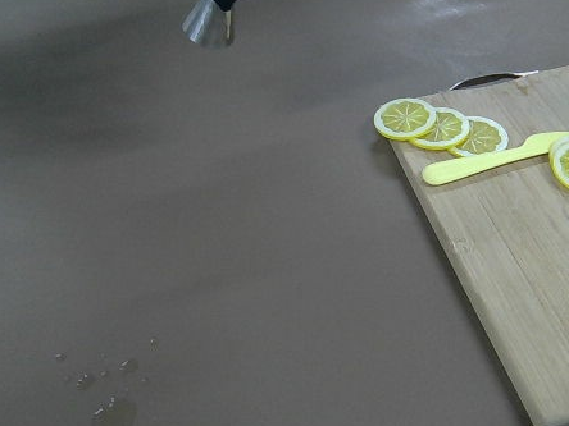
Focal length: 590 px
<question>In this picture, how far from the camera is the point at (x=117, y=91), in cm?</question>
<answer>It's 65.5 centimeters away.</answer>
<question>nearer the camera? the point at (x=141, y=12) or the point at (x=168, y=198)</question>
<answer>Looks like the point at (x=168, y=198).</answer>
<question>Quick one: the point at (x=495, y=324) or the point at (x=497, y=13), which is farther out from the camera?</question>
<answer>The point at (x=497, y=13) is farther.</answer>
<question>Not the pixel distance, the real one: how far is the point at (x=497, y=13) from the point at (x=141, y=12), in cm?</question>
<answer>I get 43.7 centimeters.</answer>
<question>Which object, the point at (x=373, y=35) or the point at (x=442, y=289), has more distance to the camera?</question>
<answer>Probably the point at (x=373, y=35).</answer>
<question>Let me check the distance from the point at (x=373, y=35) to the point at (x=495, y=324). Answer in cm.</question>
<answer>Looks like 40.1 centimeters.</answer>
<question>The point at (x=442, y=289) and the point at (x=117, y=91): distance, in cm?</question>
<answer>That's roughly 41.2 centimeters.</answer>
